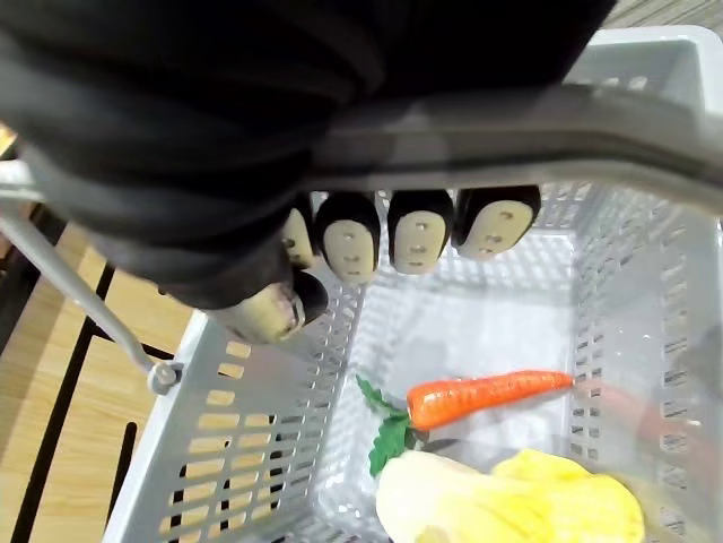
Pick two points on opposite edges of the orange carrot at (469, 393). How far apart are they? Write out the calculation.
Physical size ≈ 11.1 cm
Endpoints: (409, 412), (544, 371)
Size in the image = sqrt((544 - 409)^2 + (412 - 371)^2) = 141 px
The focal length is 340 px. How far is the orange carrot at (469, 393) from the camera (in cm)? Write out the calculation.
Depth = focal length * physical size / size in the image = 340 * 11.1 / 141 = 26.8 cm
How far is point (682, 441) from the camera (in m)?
0.124
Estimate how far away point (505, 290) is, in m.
0.315
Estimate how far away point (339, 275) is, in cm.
11.0
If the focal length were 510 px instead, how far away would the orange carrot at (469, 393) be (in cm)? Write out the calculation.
Depth = focal length * physical size / size in the image = 510 * 11.1 / 141 = 40.1 cm
